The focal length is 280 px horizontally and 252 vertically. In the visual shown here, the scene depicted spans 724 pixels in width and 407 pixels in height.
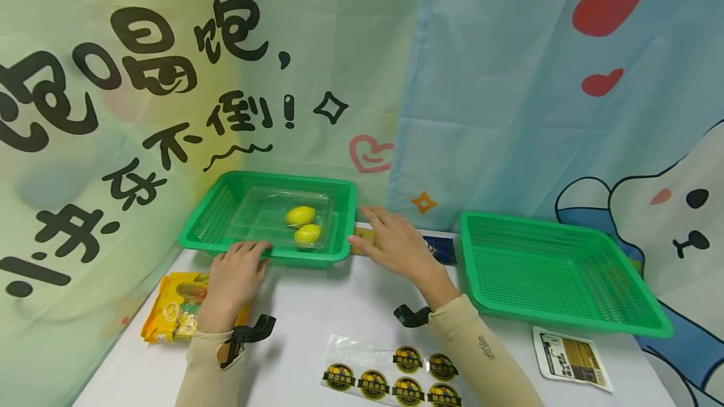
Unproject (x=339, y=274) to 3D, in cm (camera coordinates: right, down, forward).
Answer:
(-2.8, 17.6, 62.7)

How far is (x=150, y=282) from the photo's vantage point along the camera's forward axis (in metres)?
0.557

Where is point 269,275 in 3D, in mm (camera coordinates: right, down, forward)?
(-185, 179, 629)

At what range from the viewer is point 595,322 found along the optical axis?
55.5 centimetres

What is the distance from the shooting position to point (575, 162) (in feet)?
1.835

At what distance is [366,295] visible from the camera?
58.5cm

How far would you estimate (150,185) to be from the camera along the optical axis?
19.46 inches

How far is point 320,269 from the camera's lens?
0.634 metres

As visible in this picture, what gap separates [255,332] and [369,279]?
0.902 ft

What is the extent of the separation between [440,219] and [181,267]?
615 millimetres

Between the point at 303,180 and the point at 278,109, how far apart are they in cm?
21.2

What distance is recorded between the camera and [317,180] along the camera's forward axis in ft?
2.373

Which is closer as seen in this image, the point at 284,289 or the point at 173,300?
the point at 173,300

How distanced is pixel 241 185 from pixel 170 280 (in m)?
0.300

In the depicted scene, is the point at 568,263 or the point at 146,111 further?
the point at 568,263

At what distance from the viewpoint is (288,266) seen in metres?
0.641

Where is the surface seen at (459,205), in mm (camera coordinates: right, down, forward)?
(264, 5, 690)

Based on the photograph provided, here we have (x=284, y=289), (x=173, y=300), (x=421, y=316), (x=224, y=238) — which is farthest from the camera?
(x=224, y=238)

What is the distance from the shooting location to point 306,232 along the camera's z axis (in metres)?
0.631

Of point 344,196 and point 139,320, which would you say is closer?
point 139,320

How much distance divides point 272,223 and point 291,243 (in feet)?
0.243

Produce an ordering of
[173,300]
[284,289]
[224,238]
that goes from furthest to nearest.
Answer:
1. [224,238]
2. [284,289]
3. [173,300]

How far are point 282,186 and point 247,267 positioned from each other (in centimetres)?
31.1
